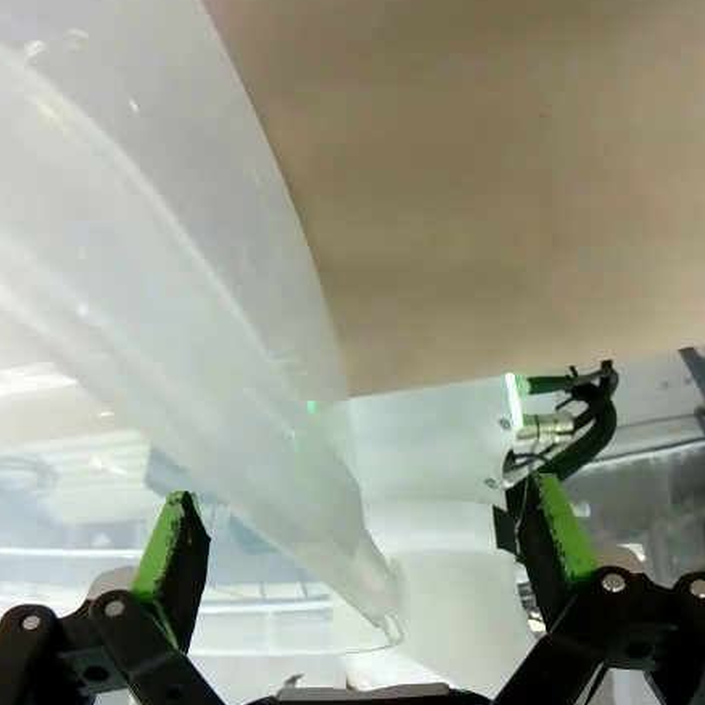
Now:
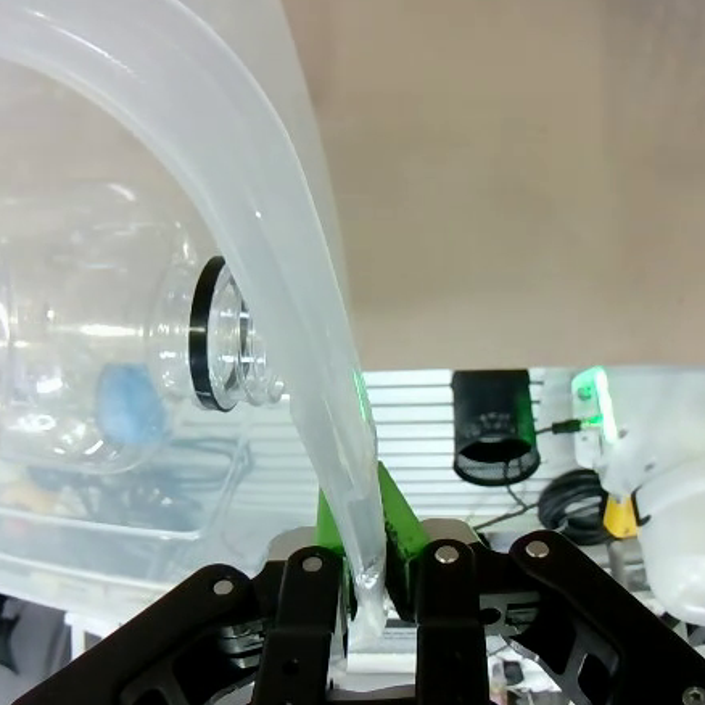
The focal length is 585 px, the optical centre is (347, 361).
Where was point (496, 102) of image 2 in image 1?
out of view
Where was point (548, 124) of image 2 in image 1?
out of view
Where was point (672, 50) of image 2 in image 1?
out of view
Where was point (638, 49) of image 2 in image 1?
out of view
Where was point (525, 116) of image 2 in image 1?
out of view
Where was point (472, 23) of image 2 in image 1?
out of view
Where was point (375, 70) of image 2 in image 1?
out of view
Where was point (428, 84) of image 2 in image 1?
out of view
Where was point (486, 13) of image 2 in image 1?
out of view
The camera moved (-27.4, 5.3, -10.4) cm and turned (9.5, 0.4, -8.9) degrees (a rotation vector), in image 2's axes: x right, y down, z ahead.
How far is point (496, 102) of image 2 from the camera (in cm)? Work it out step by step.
Same point in image 1: out of view, so can't triangulate
Depth by eye ≈ 23.6 cm
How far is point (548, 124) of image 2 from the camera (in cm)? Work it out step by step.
Same point in image 1: out of view, so can't triangulate
Depth by eye ≈ 24.0 cm
